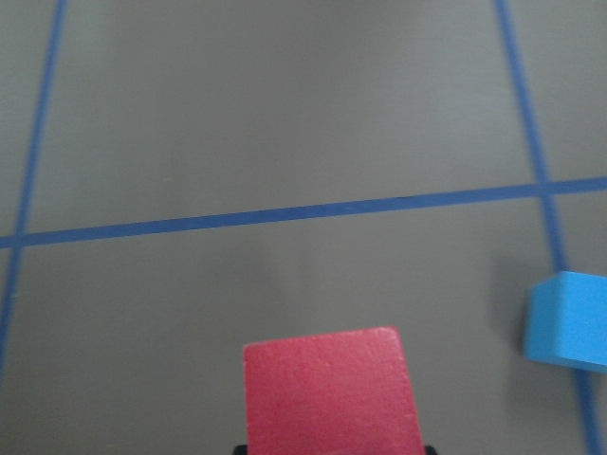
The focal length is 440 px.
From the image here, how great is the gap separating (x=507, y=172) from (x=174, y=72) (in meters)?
0.28

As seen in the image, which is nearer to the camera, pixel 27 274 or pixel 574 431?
pixel 574 431

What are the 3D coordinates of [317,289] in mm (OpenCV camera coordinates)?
(10, 42, 310)

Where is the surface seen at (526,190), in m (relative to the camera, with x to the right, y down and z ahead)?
(0.158, -0.028, 0.312)

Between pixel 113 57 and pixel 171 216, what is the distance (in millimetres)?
168

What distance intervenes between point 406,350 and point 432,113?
179mm

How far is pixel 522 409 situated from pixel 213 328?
207mm

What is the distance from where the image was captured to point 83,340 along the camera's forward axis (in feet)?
1.05

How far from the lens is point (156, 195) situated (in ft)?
1.14

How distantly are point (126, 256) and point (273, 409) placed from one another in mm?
243

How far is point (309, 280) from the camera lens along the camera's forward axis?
312mm

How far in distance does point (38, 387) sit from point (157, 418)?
94 millimetres

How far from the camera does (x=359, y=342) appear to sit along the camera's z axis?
0.14 meters

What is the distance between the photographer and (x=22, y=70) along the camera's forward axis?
0.40 m

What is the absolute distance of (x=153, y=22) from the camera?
400 mm

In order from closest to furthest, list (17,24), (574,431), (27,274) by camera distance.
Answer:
(574,431) < (27,274) < (17,24)

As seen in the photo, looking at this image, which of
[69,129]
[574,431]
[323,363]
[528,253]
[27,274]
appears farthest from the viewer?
[69,129]

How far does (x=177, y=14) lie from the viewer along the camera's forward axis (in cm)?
39.9

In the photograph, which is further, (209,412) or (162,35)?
(162,35)

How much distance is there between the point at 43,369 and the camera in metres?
0.32

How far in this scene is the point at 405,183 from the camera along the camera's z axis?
1.066ft

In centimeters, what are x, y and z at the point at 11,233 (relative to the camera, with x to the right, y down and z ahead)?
(-23.5, 0.3, 35.4)
